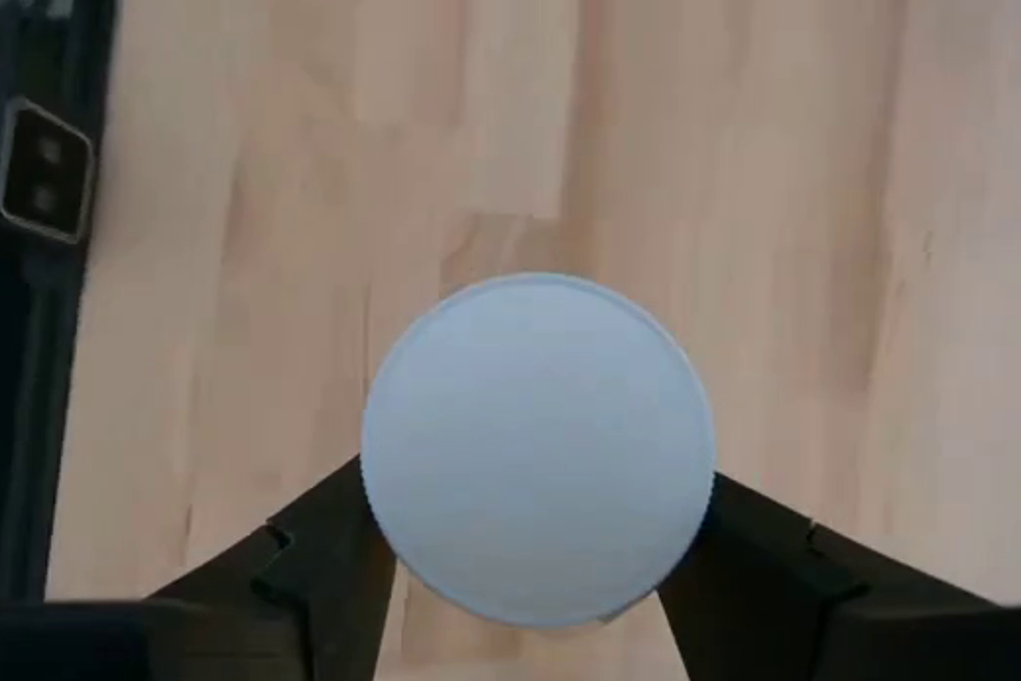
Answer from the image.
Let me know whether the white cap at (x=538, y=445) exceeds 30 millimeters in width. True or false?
true
